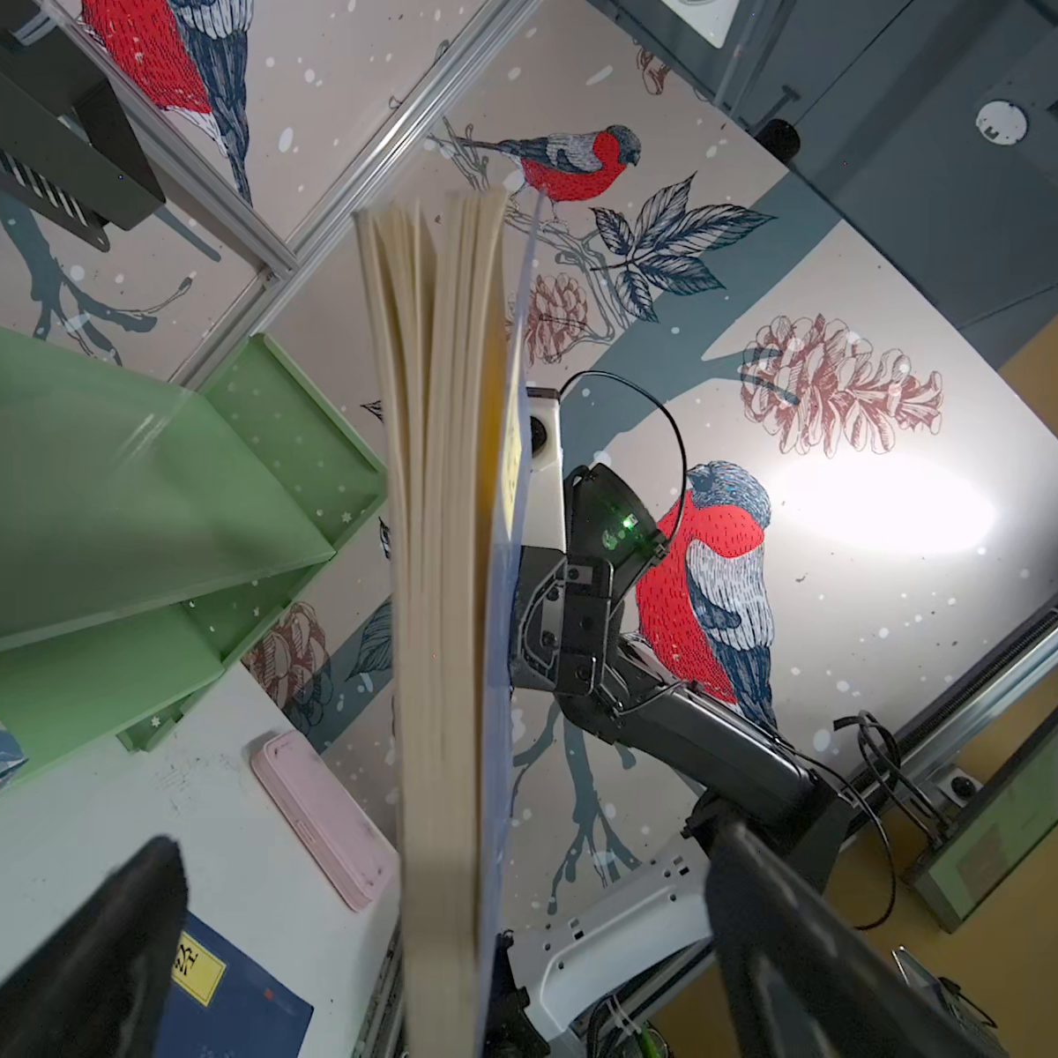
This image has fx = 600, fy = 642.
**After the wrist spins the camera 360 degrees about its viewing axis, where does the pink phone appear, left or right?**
Left.

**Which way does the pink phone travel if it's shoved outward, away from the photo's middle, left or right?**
Left.

